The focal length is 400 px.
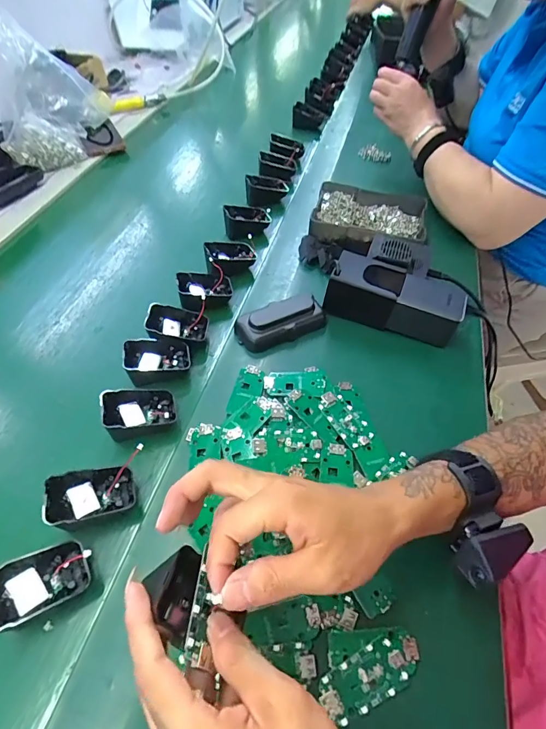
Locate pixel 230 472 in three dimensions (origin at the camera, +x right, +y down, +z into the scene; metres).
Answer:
(-0.028, 0.070, 0.257)

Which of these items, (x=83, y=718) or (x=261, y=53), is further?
(x=261, y=53)

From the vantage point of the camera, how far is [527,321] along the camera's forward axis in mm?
716

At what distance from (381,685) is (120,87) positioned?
1266 millimetres

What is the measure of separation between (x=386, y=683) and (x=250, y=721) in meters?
0.135

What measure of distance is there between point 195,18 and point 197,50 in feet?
0.219

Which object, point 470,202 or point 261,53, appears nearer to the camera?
point 470,202

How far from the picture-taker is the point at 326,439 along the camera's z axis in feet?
1.258

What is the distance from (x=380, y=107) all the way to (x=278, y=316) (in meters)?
0.471

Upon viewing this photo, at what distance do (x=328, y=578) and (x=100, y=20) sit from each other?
60.35 inches

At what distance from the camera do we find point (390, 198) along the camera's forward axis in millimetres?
614

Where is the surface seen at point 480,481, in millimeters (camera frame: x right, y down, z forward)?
(152, 85, 291)

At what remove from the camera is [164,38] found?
119.8 cm

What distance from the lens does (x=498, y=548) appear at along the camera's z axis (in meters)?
0.276

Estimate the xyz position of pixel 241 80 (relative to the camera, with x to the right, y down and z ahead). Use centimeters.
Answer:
(-12.2, -110.8, 155.0)

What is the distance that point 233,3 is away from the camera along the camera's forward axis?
155.9cm

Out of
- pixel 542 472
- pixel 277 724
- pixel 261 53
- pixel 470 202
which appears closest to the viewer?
pixel 277 724

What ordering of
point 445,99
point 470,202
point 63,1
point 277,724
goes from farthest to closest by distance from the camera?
point 63,1 → point 445,99 → point 470,202 → point 277,724

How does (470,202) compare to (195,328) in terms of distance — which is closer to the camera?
(195,328)

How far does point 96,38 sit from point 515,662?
5.379 feet

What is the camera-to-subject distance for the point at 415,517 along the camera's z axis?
0.861 ft

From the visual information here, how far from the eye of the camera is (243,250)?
22.79 inches

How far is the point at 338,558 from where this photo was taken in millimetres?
229
